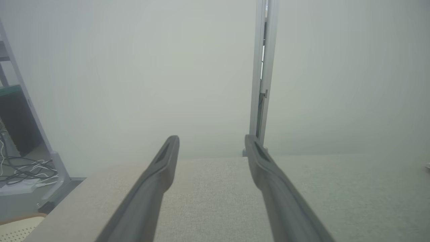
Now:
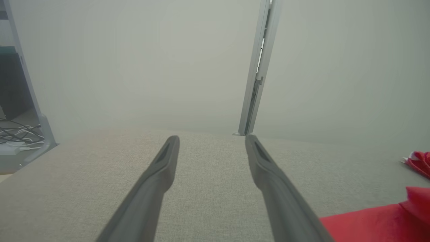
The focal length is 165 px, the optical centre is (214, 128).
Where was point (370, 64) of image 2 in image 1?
[377, 63]
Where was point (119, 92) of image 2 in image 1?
[125, 122]
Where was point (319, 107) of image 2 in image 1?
[330, 112]
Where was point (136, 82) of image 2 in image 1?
[141, 111]
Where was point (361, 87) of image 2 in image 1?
[371, 87]
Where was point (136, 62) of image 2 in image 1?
[138, 92]
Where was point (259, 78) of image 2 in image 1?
[263, 91]
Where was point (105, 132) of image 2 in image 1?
[116, 173]
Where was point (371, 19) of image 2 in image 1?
[373, 18]
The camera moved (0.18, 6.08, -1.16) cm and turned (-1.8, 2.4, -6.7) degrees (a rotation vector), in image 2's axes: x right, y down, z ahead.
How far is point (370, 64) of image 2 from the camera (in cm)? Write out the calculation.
In image 1: (377, 63)
Lens distortion: too large to triangulate
Depth by eye ≈ 62.1 cm
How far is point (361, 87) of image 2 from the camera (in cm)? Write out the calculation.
In image 1: (371, 87)
Lens distortion: too large to triangulate
Depth by eye ≈ 65.7 cm
